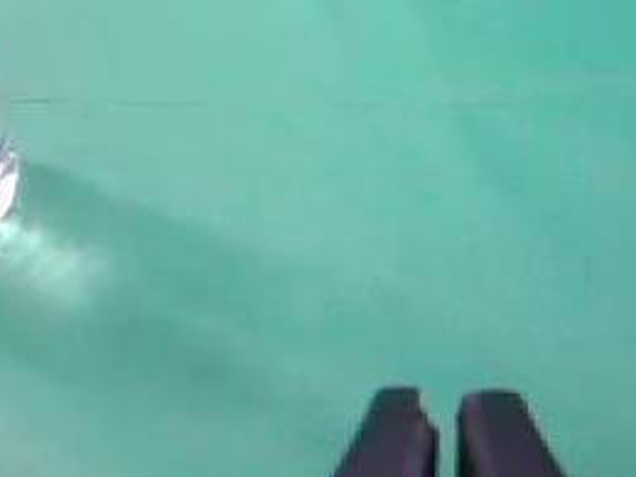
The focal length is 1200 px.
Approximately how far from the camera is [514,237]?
1.089ft

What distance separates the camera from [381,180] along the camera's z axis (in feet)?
1.164

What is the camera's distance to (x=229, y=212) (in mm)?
350

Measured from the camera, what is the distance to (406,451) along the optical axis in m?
0.102

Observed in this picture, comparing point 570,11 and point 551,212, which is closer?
point 551,212

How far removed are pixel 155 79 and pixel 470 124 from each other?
10.6 cm

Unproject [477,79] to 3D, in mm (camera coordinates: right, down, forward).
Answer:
(52, -51, 387)

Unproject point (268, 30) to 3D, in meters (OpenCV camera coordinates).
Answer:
(-0.017, -0.072, 0.417)

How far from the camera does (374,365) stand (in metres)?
0.304

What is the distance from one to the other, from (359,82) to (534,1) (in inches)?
2.99

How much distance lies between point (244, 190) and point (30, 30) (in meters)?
0.121

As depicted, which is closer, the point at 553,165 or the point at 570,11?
the point at 553,165

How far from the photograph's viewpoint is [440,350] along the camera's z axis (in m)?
0.305

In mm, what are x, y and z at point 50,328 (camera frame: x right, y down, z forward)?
(-68, 22, 324)

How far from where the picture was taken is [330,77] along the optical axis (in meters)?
0.395

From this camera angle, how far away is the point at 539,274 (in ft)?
1.053

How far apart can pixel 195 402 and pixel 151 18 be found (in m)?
0.176

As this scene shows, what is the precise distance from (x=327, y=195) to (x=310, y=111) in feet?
0.134

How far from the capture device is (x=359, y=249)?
33.4cm
